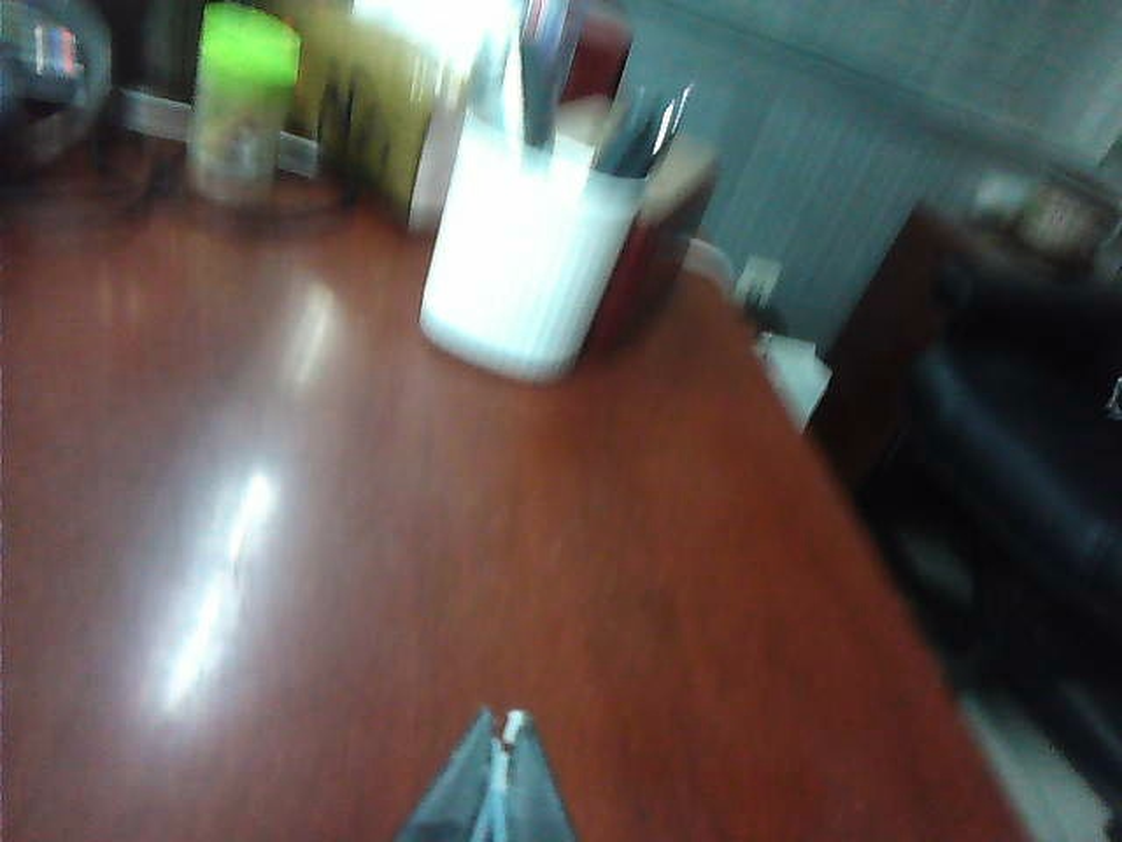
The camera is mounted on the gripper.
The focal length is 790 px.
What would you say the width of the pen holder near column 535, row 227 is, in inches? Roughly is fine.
The pen holder near column 535, row 227: about 3 in.
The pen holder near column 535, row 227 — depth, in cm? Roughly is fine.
It's about 36 cm away.
